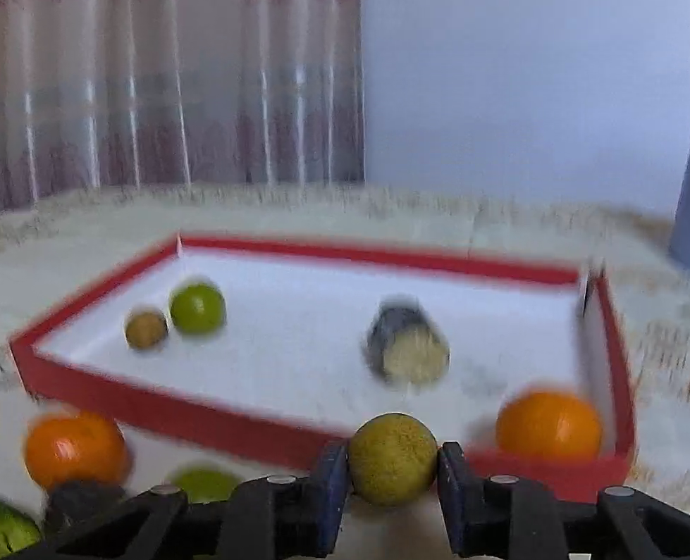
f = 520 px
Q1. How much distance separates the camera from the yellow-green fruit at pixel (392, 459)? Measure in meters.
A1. 0.126 meters

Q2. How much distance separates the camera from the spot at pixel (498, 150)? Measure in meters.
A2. 1.166 meters

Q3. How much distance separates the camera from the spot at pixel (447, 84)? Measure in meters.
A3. 1.202 meters

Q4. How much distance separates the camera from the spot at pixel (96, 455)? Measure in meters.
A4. 0.187 meters

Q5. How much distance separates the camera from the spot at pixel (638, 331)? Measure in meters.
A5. 0.321 meters

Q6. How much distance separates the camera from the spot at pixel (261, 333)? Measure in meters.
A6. 0.325 meters

